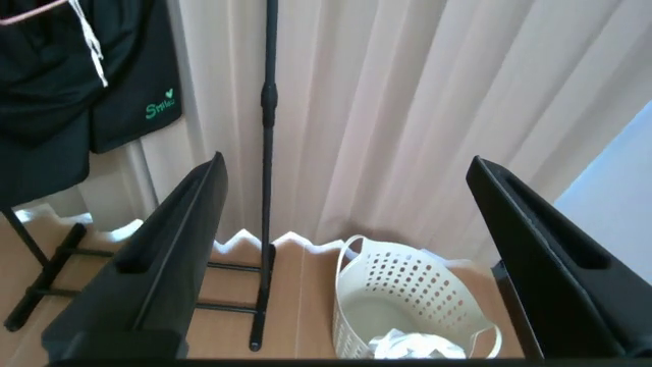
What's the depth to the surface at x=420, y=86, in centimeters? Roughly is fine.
Somewhere near 87 cm.
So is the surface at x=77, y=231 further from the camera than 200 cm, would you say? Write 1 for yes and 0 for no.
0
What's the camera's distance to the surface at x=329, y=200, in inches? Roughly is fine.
48 in from the camera.
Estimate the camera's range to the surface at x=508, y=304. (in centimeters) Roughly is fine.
I'd say 134 cm.
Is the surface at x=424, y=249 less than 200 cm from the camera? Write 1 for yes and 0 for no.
1
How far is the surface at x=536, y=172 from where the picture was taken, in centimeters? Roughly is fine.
About 110 cm from the camera.
